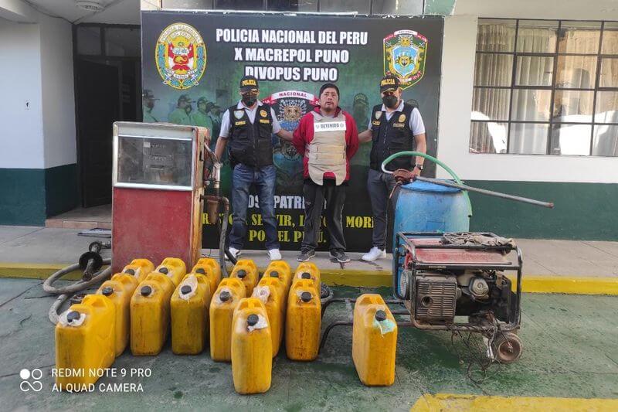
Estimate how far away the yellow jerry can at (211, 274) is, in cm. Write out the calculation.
Endpoints: (198, 259), (219, 282)
Physical span ≈ 27.0 cm
Span in the image = sqrt((219 - 198)^2 + (282 - 259)^2) = 31 px
Focal length ≈ 500 px
Depth = focal length * physical span / span in the image = 500 * 27.0 / 31 = 435.5 cm
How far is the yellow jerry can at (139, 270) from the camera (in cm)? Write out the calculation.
Endpoints: (121, 272), (154, 266)
Physical span ≈ 29.8 cm
Span in the image = sqrt((154 - 121)^2 + (272 - 266)^2) = 34 px
Depth = focal length * physical span / span in the image = 500 * 29.8 / 34 = 438.2 cm
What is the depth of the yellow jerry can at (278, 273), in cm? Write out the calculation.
Endpoints: (266, 268), (290, 282)
Physical span ≈ 25.1 cm
Span in the image = sqrt((290 - 266)^2 + (282 - 268)^2) = 28 px
Depth = focal length * physical span / span in the image = 500 * 25.1 / 28 = 448.2 cm
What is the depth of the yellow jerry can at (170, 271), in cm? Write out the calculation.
Endpoints: (162, 260), (183, 277)
Physical span ≈ 23.7 cm
Span in the image = sqrt((183 - 162)^2 + (277 - 260)^2) = 27 px
Depth = focal length * physical span / span in the image = 500 * 23.7 / 27 = 438.9 cm
